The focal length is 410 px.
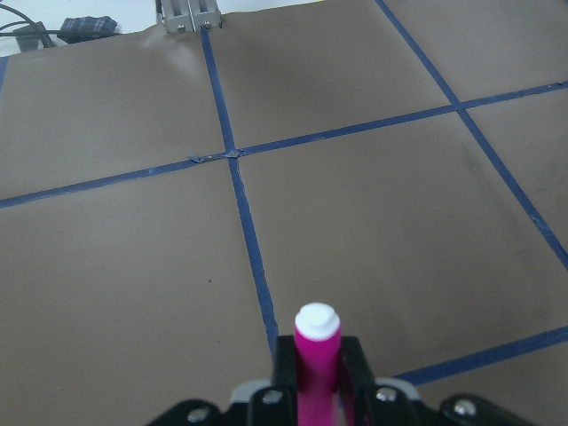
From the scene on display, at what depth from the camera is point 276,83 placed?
0.47m

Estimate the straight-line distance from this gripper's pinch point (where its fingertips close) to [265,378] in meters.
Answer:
0.15

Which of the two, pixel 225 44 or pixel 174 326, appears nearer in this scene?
pixel 174 326

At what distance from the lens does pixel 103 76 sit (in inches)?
18.94

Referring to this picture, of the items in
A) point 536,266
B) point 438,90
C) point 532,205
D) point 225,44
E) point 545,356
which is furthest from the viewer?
point 225,44

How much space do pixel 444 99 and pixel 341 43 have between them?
0.15 m

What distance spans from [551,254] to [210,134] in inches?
12.92

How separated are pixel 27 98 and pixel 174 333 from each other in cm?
33.9

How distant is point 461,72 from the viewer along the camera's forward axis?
0.47m

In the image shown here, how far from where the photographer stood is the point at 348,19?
530 mm

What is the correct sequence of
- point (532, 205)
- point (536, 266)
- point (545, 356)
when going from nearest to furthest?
point (545, 356) < point (536, 266) < point (532, 205)

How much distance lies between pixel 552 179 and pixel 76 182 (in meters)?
0.45

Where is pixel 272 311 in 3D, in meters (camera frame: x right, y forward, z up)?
(-0.010, 0.317, -0.076)

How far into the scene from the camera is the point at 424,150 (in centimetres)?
40.4

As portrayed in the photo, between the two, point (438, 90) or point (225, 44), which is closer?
point (438, 90)

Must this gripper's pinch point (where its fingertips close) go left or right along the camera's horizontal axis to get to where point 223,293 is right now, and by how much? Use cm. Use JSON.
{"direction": "left", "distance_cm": 6.1}

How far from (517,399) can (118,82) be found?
0.49 meters

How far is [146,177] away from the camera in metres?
0.40

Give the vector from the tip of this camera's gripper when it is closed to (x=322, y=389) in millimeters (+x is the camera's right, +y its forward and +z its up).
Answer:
(1, -14, -5)

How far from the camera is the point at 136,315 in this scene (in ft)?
1.05

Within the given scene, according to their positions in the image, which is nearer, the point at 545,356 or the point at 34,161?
the point at 545,356

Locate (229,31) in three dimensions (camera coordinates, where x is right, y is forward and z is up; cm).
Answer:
(-7.1, 52.3, 23.0)

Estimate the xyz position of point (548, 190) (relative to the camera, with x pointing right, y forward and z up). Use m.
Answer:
(0.239, 0.373, 0.021)

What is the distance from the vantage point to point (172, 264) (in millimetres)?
343

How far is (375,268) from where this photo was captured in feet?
1.10

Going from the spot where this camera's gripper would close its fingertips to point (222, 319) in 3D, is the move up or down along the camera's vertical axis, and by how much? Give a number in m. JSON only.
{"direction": "down", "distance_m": 0.023}

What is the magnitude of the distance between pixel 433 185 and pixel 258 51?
26.8 centimetres
